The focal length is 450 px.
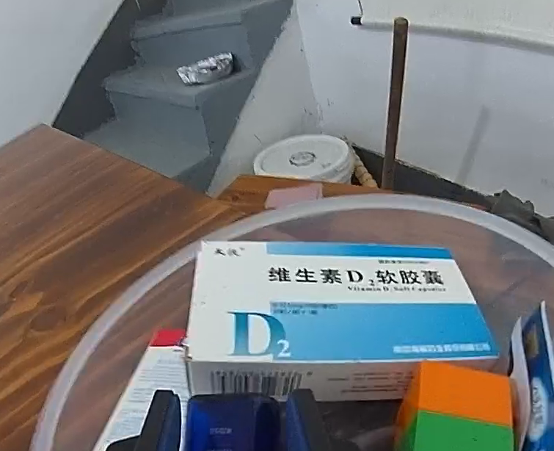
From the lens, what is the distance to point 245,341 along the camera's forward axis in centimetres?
14.2

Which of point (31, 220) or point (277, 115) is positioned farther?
point (277, 115)

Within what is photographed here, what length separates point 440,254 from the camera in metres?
0.187

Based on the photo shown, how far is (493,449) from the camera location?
0.109 meters

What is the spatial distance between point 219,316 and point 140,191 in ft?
0.852

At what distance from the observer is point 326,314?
0.154m

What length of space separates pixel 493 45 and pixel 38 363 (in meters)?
1.036

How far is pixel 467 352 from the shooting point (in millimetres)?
140

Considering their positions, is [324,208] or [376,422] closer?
[376,422]

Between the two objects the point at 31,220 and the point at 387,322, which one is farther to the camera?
the point at 31,220

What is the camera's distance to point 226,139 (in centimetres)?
139.4

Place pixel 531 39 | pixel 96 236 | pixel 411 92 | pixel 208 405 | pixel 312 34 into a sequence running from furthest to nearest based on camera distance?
pixel 312 34
pixel 411 92
pixel 531 39
pixel 96 236
pixel 208 405

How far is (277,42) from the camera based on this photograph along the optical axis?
1.363m

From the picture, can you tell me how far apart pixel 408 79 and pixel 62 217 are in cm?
102.8

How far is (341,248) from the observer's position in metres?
0.187

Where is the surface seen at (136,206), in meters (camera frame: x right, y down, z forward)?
(-0.115, -0.017, 0.361)

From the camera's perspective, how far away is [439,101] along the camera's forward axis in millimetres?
1110

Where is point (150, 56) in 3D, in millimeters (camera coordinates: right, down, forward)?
(-538, -765, 1862)

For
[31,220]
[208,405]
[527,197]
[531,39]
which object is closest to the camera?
[208,405]

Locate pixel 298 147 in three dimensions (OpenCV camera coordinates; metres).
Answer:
(0.069, -0.249, 1.425)

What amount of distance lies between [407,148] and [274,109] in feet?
1.460

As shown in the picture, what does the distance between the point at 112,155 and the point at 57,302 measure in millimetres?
252

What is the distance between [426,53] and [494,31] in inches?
8.79
